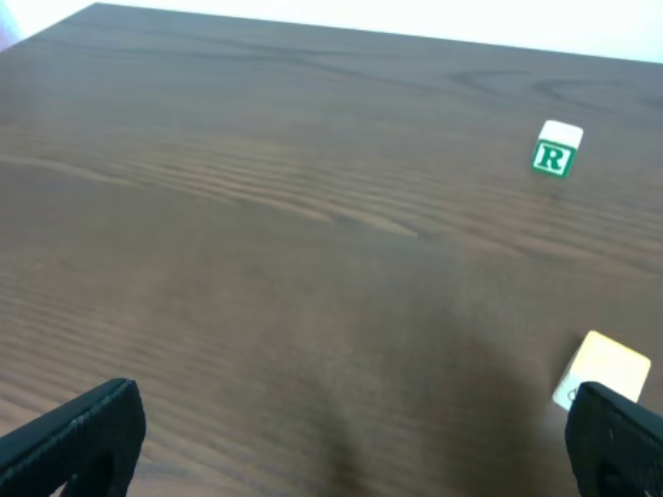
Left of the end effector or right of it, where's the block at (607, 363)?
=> right
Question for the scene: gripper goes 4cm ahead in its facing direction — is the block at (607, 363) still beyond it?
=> yep
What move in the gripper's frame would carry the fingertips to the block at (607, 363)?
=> right: 12.3cm; down: 7.7cm; forward: 10.1cm
